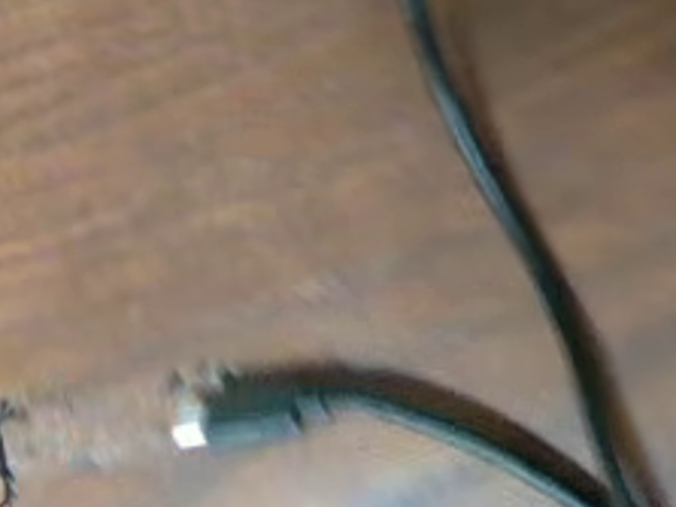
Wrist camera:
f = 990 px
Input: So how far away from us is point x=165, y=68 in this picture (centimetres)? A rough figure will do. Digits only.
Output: 22
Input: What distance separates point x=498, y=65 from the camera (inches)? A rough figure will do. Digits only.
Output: 8
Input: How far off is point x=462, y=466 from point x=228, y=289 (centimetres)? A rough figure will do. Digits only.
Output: 6
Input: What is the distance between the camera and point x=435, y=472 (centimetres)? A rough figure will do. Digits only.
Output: 20
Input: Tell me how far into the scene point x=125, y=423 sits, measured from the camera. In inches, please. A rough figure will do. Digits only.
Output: 9
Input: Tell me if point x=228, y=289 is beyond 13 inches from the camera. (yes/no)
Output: No
